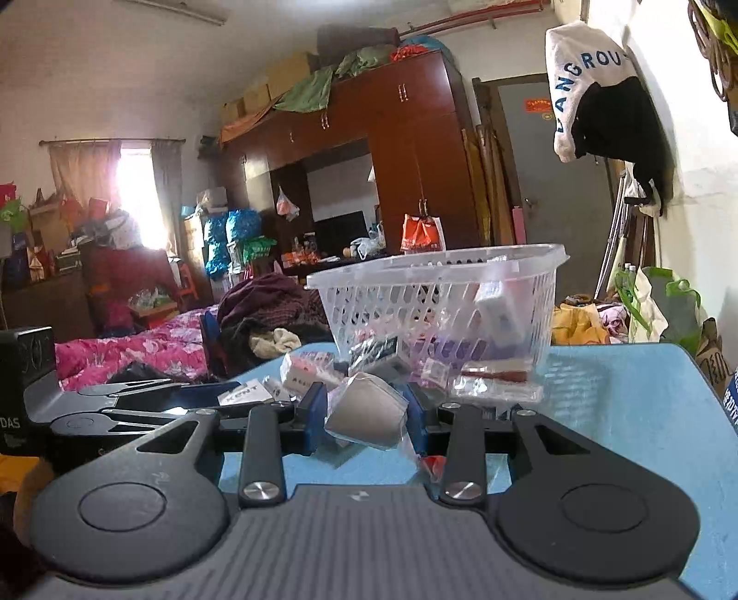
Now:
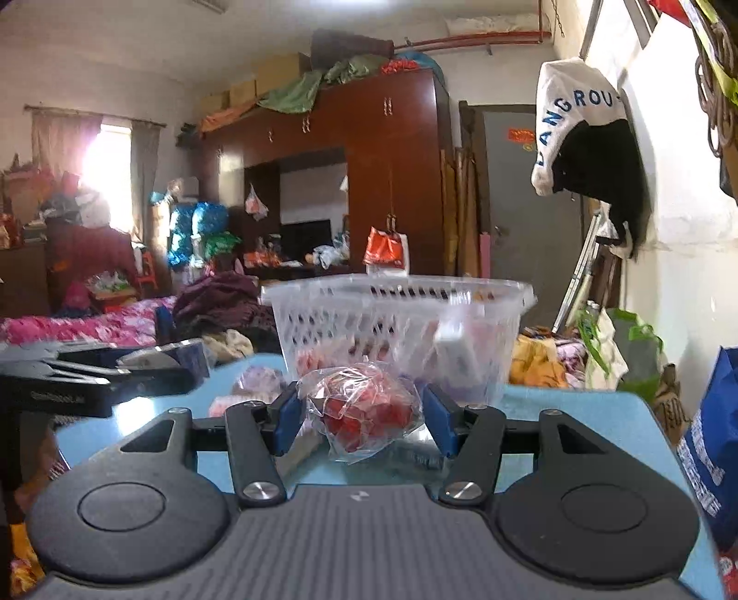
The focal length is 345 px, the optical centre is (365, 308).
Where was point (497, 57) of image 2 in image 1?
[502, 30]
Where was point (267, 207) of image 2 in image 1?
[298, 207]
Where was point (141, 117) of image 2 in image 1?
[159, 136]
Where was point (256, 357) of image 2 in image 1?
[307, 346]
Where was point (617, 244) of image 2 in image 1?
[646, 203]
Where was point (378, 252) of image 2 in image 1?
[414, 237]
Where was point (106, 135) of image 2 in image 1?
[127, 158]
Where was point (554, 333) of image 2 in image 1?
[595, 299]
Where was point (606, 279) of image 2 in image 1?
[640, 239]
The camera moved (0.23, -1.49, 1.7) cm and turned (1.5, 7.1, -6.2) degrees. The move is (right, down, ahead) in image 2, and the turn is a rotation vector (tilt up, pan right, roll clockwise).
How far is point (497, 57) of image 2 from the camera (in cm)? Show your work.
In image 1: (502, 30)
Lens distortion: too large to triangulate
Depth ~ 233.3 cm
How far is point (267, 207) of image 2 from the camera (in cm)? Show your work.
In image 1: (298, 207)
Lens distortion: small
With the camera's turn undone = (298, 207) rotated by (-1.5, -7.1, 6.2) degrees = (264, 205)
Disparity in x = 264 - 267 = -3 px, too small to triangulate
Depth ~ 336.7 cm
